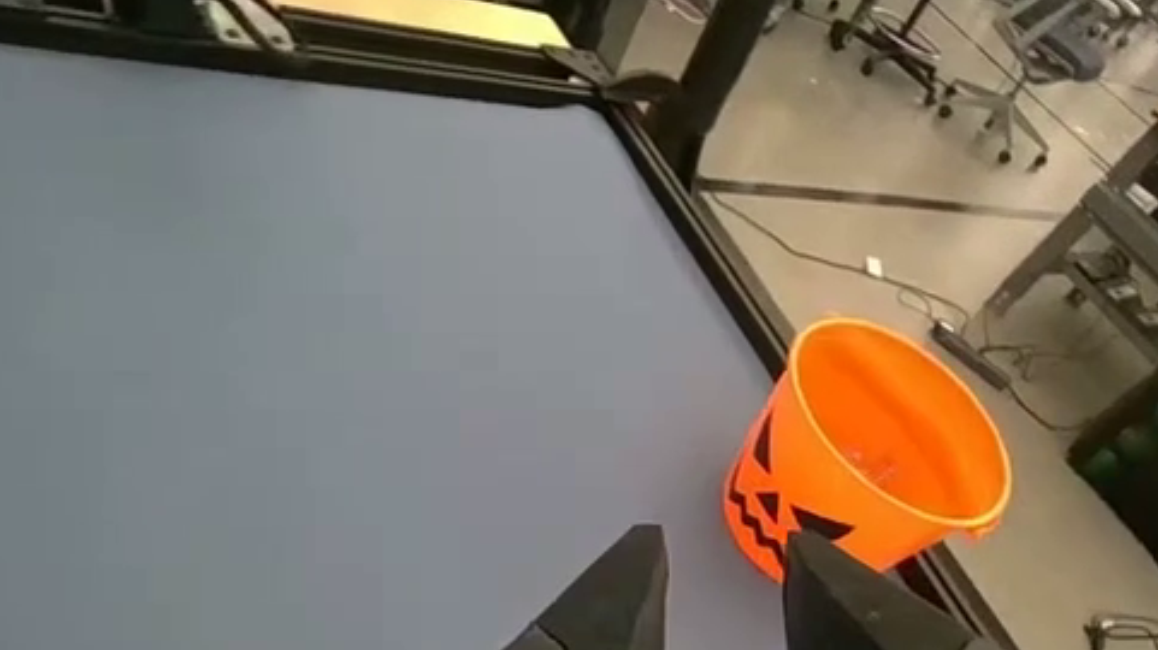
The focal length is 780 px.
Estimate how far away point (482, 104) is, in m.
0.671
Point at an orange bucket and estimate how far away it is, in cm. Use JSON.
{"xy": [870, 434], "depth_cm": 52.7}
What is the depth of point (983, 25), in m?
4.284
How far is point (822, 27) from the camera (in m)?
4.122
